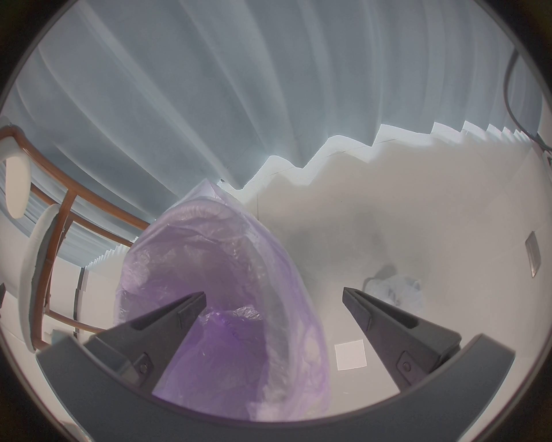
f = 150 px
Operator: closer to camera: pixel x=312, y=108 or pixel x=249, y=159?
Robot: pixel x=312, y=108
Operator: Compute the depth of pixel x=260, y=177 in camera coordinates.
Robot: 0.488 meters
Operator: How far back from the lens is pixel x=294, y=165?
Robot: 0.400 meters
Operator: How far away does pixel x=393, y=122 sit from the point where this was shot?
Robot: 0.331 meters
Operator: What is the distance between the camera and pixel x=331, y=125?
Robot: 0.379 meters
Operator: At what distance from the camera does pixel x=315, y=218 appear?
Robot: 0.350 meters
